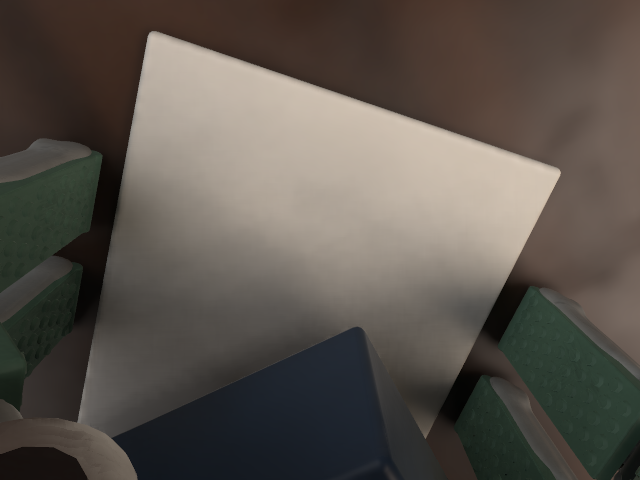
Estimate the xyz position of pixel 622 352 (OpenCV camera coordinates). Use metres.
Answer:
(0.064, 0.024, 0.101)

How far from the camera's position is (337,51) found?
0.10m

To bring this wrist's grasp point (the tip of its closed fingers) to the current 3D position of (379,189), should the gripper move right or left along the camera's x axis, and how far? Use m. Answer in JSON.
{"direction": "right", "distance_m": 0.020}

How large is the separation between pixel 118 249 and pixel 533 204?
10.3cm

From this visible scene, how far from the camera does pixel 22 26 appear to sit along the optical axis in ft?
0.33

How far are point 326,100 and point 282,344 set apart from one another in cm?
6.5

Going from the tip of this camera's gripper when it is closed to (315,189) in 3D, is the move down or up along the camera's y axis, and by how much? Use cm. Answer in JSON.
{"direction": "up", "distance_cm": 3.0}

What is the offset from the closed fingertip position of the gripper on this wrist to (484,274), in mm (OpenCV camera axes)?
(48, -9, -5)

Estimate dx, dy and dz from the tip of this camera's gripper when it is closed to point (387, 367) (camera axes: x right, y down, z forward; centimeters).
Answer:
(2.4, 1.8, 0.5)

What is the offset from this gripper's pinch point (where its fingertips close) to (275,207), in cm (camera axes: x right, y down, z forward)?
(-0.6, -2.6, -1.3)

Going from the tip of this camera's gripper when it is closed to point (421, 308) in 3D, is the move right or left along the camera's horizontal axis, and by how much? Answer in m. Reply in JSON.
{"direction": "right", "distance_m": 0.032}

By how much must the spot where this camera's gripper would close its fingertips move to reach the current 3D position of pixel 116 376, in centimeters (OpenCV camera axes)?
(-5.1, 2.0, 0.3)

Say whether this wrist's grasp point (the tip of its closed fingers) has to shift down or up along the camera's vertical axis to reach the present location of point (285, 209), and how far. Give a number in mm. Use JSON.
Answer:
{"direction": "up", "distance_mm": 25}

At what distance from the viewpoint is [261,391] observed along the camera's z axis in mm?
101

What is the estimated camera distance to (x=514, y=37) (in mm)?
105

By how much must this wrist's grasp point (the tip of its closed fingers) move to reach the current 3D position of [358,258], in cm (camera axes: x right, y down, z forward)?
(1.5, -1.3, -0.8)

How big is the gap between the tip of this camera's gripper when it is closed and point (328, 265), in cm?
1.5

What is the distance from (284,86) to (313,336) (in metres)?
0.07

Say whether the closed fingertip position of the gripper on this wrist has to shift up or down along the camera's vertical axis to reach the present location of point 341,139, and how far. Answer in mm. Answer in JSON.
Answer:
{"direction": "up", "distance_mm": 41}

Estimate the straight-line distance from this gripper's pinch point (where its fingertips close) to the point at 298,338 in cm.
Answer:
0.9
